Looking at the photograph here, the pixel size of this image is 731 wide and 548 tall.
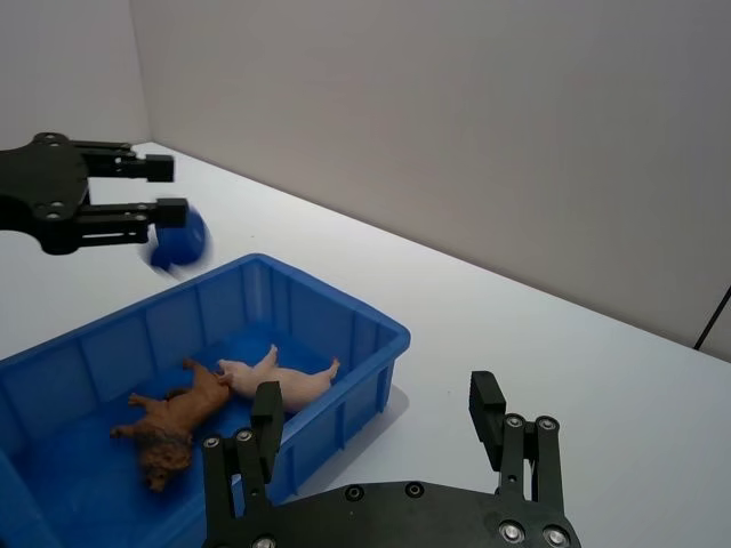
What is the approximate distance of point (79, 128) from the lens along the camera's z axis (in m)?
0.79

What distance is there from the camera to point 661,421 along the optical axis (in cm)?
37.2

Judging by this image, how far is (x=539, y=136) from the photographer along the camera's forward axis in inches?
18.65

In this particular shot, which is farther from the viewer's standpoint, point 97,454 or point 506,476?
point 97,454

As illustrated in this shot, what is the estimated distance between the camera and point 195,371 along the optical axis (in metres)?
0.34

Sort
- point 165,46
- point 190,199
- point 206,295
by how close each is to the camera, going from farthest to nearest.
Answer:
point 165,46 > point 190,199 > point 206,295

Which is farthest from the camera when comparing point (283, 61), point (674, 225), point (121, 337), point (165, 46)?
point (165, 46)

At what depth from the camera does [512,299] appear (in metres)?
0.51

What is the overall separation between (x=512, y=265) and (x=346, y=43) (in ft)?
1.14

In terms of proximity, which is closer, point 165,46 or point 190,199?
point 190,199

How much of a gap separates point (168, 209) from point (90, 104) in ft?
2.25

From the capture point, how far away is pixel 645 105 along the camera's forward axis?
1.337 ft

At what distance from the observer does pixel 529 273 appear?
0.54 m

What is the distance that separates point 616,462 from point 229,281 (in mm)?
345

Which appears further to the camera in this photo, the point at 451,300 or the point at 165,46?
the point at 165,46

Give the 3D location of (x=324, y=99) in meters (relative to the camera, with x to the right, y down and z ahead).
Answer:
(-0.054, -0.241, 0.618)

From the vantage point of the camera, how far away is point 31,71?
2.313ft

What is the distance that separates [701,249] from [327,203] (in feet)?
1.55

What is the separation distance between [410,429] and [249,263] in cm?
20.2

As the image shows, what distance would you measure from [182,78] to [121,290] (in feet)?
1.55

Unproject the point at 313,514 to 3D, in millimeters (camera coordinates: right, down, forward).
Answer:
(-12, 57, 106)

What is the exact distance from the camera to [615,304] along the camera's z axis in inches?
19.52

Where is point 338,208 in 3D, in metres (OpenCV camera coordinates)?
(-0.038, -0.101, 0.685)
